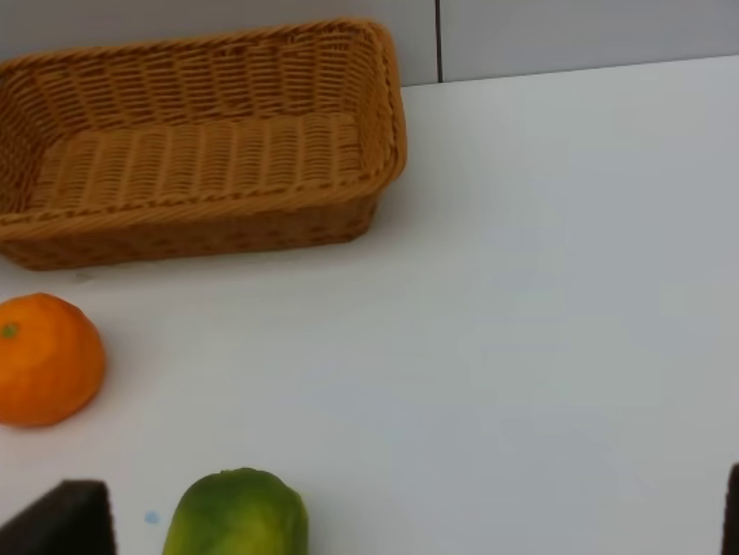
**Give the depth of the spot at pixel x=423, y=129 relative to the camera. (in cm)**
63.1 centimetres

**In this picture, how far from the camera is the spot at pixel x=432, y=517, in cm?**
41.2 centimetres

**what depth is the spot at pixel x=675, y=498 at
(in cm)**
40.5 centimetres

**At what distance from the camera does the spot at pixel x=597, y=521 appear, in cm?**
40.1 centimetres

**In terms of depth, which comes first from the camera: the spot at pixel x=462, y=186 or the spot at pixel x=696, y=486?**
the spot at pixel x=696, y=486

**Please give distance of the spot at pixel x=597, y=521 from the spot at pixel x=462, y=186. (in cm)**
25.9 centimetres

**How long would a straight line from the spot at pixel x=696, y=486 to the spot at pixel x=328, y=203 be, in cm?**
24.8 centimetres

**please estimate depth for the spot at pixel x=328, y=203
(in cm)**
49.2 centimetres

